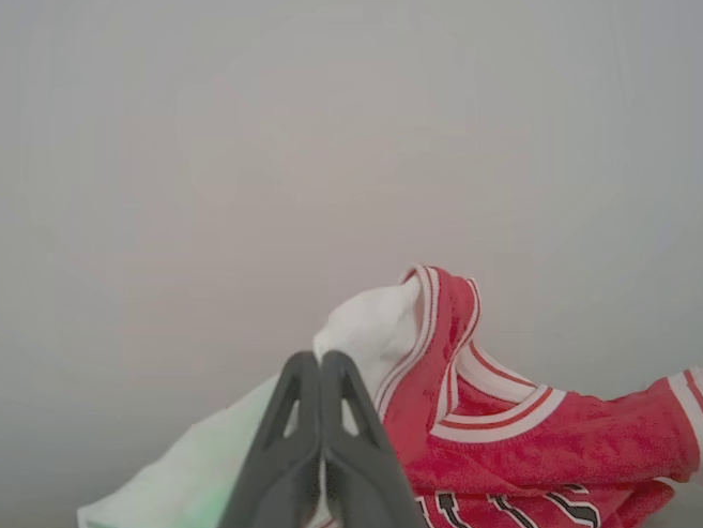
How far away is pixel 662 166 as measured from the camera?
45.1 cm

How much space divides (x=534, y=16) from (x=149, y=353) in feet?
1.17

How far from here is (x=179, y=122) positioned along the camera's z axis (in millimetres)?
324

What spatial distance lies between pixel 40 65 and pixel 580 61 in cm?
34.8

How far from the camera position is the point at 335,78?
0.34 m

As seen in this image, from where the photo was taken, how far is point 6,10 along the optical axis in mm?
275

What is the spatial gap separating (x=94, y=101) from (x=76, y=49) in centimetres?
2.7

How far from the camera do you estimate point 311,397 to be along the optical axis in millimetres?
86

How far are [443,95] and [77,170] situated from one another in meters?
0.24

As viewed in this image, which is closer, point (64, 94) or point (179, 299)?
point (64, 94)

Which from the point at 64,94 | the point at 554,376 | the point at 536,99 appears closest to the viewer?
the point at 64,94

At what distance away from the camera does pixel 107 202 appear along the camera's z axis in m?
0.33

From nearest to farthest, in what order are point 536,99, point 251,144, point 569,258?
1. point 251,144
2. point 536,99
3. point 569,258

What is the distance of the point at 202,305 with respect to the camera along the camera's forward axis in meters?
0.38

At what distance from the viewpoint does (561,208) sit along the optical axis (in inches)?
17.31

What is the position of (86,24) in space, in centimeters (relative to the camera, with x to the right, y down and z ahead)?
(-14.3, -12.9, 28.9)

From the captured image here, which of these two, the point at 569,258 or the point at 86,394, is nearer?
the point at 86,394

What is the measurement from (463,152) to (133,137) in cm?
22.4

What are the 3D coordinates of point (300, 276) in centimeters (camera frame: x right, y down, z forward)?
(-3.8, 1.0, 39.4)

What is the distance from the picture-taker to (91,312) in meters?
0.36

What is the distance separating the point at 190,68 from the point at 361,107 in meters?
0.11

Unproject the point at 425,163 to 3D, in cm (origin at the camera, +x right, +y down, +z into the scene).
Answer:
(5.2, -7.1, 38.6)
